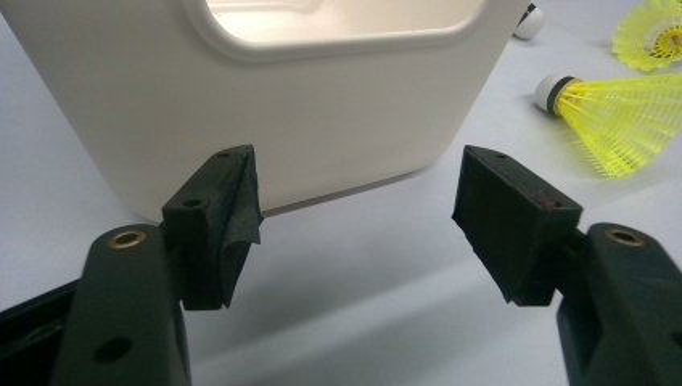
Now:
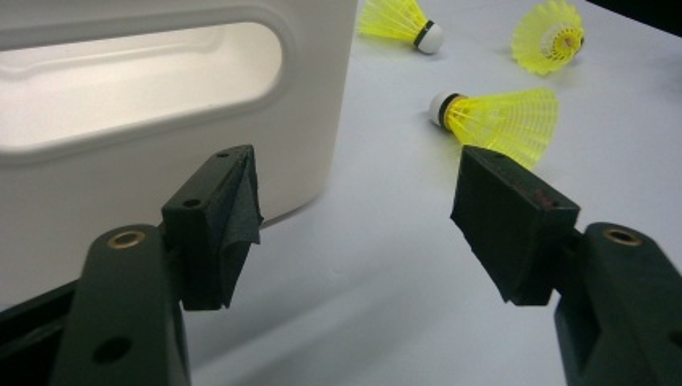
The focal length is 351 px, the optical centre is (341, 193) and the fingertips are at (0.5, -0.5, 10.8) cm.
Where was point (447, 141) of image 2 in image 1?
[554, 125]
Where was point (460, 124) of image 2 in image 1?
[576, 108]
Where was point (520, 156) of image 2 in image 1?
[636, 148]
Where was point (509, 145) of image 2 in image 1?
[624, 135]
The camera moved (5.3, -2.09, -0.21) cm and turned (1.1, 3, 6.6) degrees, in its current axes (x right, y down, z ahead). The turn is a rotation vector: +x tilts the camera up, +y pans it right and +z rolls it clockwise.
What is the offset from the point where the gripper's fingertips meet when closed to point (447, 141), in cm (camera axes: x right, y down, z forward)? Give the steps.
Match in image 1: (554, 125)
Lens distortion: small
With the camera's turn undone = (554, 125) rotated by (-1.1, -3, -6.6) degrees = (520, 112)
Shift in x = 520 - 447 = 73 px
Pixels from centre = 520 - 341 = 179 px
Depth = (focal length * move right - pixels from centre * move ahead) / shift = (351 * 5.3 - 179 * (-0.21)) / 73 = (1860.3 - (-37.59)) / 73 = 1897.89 / 73 = 26.0 cm
Right of the camera = (x - centre x) * depth / focal length = (447 - 341) * 26.0 / 351 = 7.9 cm
Down from the camera = (y - centre y) * depth / focal length = (141 - 193) * 26.0 / 351 = -3.9 cm
From the fingertips = (right, down, depth) - fingertips = (7.9, -3.9, 26.0) - (0.5, -0.5, 10.8) = (7.4, -3.4, 15.2) cm
Would closing now pinch that exact spot? no
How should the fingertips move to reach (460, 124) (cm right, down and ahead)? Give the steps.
Match in image 1: (576, 108)
Lens distortion: small
With the camera's turn undone = (576, 108) rotated by (-1.1, -3, -6.6) degrees = (539, 93)
Shift in x = 539 - 460 = 79 px
Pixels from centre = 539 - 341 = 198 px
Depth = (focal length * move right - pixels from centre * move ahead) / shift = (351 * 5.3 - 198 * (-0.21)) / 79 = (1860.3 - (-41.58)) / 79 = 1901.88 / 79 = 24.1 cm
Right of the camera = (x - centre x) * depth / focal length = (460 - 341) * 24.1 / 351 = 8.2 cm
Down from the camera = (y - centre y) * depth / focal length = (124 - 193) * 24.1 / 351 = -4.7 cm
From the fingertips = (right, down, depth) - fingertips = (8.2, -4.7, 24.1) - (0.5, -0.5, 10.8) = (7.7, -4.2, 13.3) cm
Would closing now pinch that exact spot? no
